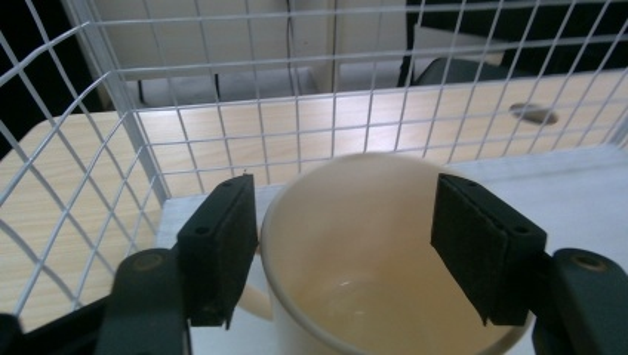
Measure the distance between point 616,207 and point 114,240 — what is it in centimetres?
36.2

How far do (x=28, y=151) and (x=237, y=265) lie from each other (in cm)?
35.1

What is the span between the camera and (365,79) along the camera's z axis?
1.608 meters

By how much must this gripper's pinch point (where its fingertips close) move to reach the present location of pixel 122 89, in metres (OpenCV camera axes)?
(-0.125, -0.061, 0.079)

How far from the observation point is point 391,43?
5.226ft

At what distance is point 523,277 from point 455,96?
0.356m

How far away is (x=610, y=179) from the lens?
0.824 ft

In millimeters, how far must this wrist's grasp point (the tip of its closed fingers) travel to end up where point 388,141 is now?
212

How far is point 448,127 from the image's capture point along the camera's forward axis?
32.6 cm

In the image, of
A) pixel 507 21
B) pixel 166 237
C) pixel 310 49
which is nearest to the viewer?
pixel 166 237

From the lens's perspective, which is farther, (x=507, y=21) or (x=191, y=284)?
(x=507, y=21)

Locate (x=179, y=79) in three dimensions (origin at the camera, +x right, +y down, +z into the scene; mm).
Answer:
(-745, -548, 1776)

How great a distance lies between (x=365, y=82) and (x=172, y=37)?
0.986 meters

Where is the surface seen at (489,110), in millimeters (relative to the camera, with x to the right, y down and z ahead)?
(196, -76, 357)

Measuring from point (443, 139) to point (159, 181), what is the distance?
10.01 inches

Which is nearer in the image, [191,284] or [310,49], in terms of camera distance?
[191,284]

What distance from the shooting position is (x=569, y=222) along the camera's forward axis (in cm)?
21.8

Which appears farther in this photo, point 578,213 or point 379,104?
point 379,104

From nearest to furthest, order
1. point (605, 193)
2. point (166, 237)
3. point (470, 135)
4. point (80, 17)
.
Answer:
point (80, 17)
point (166, 237)
point (605, 193)
point (470, 135)

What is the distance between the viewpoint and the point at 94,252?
0.485 ft

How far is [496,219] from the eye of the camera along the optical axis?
2.92 inches

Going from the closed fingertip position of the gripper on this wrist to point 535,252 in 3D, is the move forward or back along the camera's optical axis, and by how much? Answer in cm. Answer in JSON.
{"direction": "back", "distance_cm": 4.6}

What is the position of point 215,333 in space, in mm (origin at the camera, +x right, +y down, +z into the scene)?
(-51, 81, 167)

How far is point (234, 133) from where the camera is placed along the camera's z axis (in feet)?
1.076

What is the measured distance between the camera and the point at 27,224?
0.796ft

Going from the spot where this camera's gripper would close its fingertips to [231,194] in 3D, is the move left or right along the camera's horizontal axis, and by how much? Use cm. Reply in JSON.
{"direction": "left", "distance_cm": 3.2}

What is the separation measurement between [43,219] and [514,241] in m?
0.309
